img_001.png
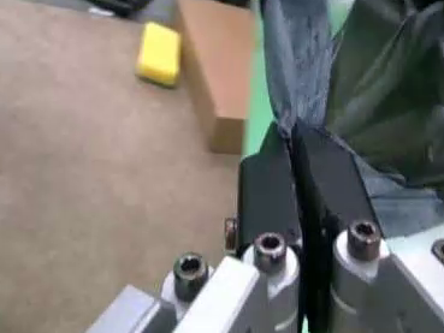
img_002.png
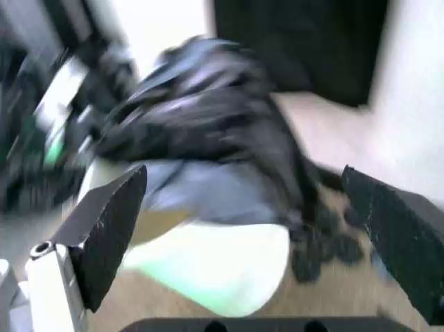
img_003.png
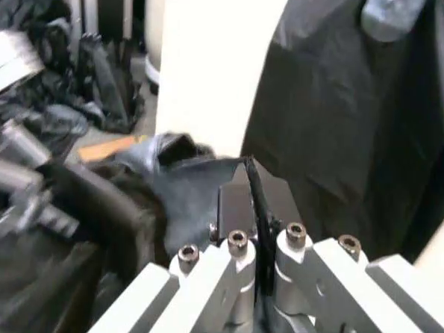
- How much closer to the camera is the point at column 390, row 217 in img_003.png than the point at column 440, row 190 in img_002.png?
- 0.090 m
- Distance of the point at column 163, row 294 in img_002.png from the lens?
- 0.520 m
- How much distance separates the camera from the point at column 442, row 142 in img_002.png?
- 0.398 m
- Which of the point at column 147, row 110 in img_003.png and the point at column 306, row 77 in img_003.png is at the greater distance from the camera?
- The point at column 147, row 110 in img_003.png
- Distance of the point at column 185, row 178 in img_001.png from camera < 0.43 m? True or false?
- False
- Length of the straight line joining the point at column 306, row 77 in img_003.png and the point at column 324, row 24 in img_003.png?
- 0.061 m
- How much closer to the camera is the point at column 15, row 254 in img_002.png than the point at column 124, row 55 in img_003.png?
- 0.451 m
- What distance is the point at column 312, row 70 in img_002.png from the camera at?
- 0.441 m
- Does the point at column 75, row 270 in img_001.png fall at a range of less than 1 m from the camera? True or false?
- True
